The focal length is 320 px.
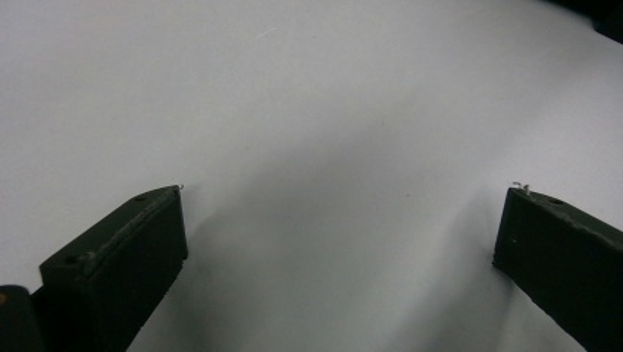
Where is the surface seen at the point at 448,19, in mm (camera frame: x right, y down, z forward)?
(71, -81, 163)

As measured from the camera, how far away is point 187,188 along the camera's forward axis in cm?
12.6

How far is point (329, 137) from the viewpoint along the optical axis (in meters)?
0.135

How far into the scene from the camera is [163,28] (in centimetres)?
16.0

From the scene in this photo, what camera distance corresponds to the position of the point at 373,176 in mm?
126

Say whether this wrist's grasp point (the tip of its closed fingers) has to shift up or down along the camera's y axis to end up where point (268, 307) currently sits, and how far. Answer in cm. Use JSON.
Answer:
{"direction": "down", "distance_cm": 3.7}

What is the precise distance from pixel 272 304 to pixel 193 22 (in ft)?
0.463

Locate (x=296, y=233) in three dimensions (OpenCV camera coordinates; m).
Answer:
(-0.006, 0.021, 0.118)

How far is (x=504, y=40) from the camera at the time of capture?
0.159m

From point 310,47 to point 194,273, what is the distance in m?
0.114

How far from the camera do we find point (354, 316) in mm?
107

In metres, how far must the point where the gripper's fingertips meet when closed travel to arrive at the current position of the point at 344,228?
0.014

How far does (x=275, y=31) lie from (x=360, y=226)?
0.351ft

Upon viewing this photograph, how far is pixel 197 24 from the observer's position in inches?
6.34

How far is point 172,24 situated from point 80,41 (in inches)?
1.78

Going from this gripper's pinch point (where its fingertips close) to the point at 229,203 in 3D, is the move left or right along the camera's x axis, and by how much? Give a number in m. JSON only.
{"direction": "left", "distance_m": 0.041}

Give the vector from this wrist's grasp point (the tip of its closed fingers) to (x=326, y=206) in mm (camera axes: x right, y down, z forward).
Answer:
(-4, 4, 8)

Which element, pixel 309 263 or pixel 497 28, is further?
pixel 497 28

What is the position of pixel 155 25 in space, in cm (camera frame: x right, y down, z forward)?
(-8.0, -7.7, 16.1)

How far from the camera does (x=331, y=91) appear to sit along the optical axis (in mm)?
145

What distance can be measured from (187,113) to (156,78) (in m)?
0.025

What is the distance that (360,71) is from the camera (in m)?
0.149

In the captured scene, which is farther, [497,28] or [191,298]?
[497,28]

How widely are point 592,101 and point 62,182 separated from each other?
23.0 cm
